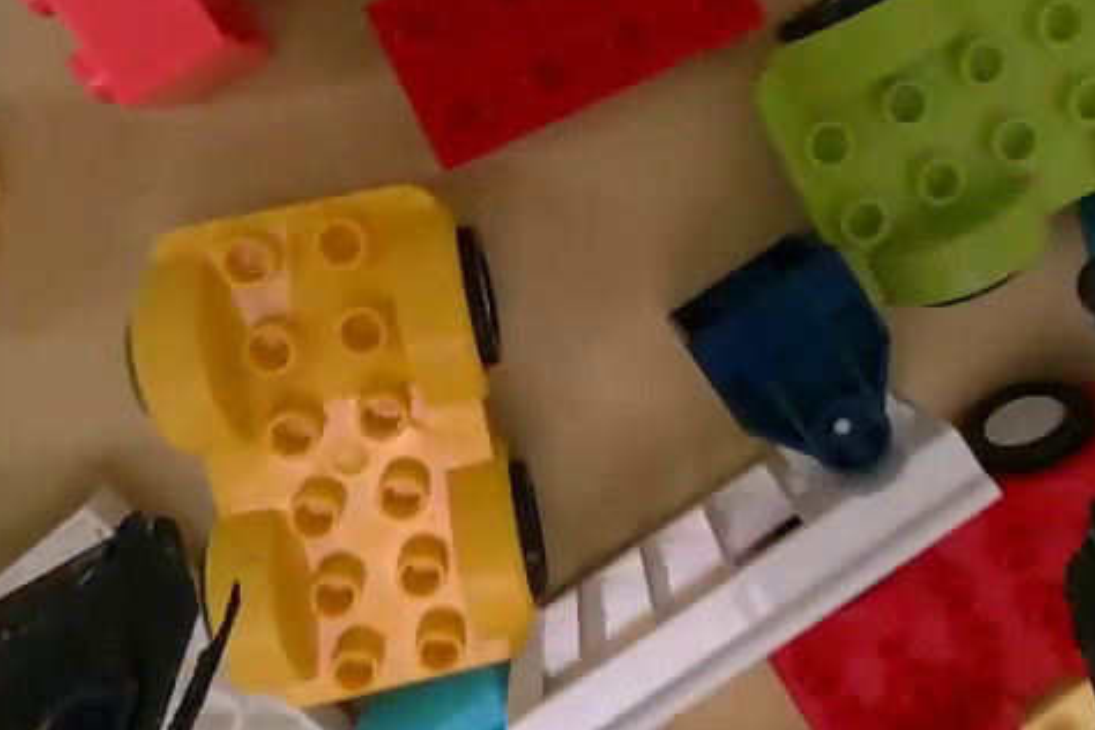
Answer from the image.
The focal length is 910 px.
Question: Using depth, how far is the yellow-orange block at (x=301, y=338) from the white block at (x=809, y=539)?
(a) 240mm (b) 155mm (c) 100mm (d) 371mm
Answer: (c) 100mm

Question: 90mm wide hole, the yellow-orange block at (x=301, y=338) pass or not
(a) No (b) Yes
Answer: (b) Yes

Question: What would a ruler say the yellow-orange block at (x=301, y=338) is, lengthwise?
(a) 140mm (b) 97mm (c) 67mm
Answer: (b) 97mm

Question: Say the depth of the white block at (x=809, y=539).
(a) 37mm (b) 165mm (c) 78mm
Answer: (b) 165mm

